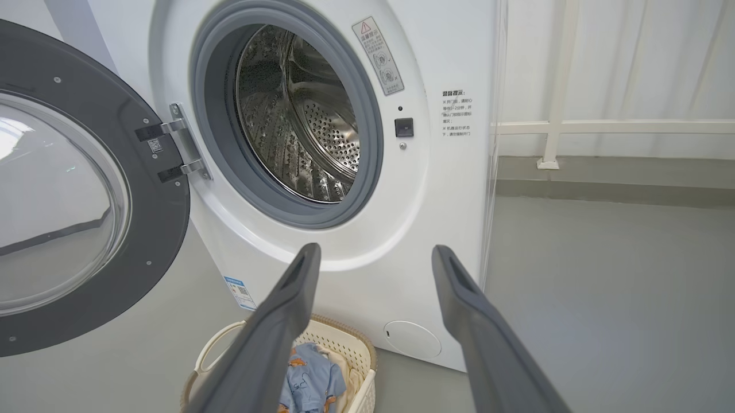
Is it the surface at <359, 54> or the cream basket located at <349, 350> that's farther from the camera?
the cream basket located at <349, 350>

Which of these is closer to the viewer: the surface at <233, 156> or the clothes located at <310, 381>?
the clothes located at <310, 381>

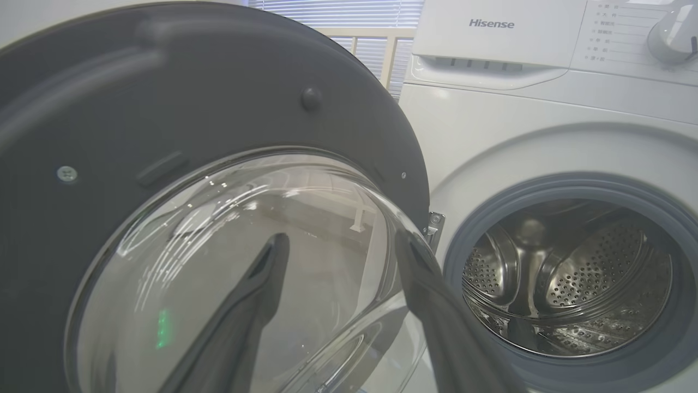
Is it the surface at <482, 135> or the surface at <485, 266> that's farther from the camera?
the surface at <485, 266>

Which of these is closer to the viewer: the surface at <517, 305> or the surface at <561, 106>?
the surface at <561, 106>

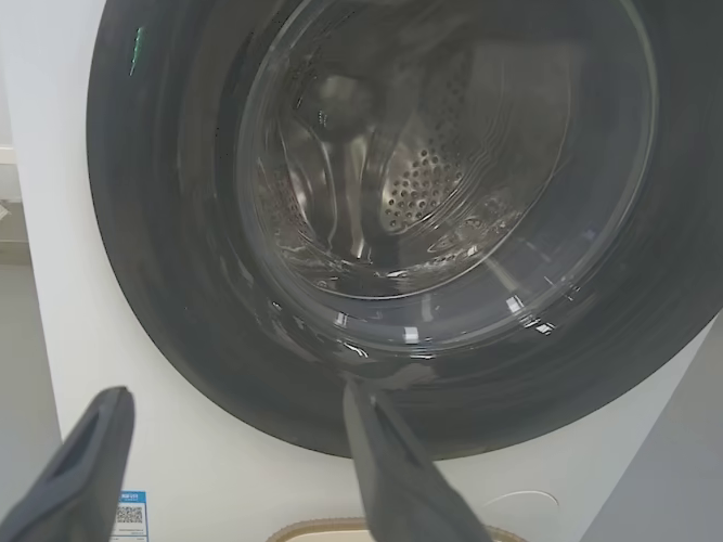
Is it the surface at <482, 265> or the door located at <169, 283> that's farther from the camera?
the surface at <482, 265>

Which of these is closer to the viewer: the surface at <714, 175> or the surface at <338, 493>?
the surface at <714, 175>

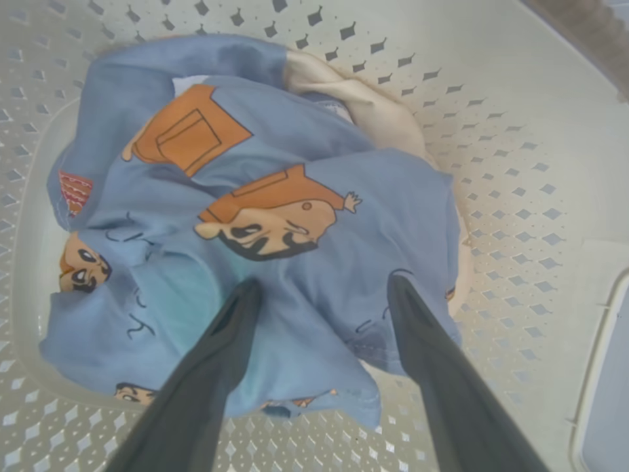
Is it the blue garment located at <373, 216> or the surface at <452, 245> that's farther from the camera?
the surface at <452, 245>

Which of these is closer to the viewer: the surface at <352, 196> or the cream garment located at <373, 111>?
the surface at <352, 196>

